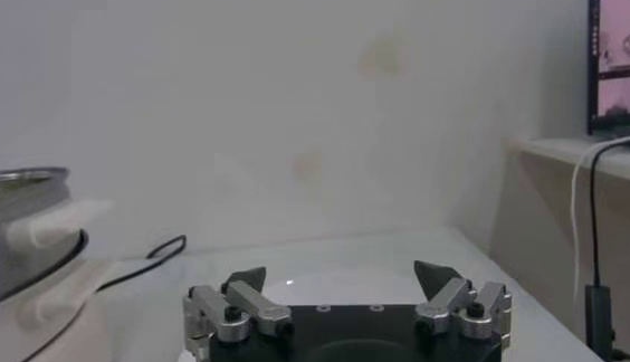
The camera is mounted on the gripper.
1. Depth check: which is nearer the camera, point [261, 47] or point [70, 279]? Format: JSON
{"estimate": "point [70, 279]"}
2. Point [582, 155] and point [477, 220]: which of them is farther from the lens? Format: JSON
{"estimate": "point [477, 220]"}
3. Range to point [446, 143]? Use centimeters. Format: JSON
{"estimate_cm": 67.5}
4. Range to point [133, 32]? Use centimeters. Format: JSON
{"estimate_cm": 60.8}
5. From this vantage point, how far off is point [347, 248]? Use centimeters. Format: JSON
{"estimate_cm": 65.9}
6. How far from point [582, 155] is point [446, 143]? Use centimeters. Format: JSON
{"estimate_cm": 22.3}
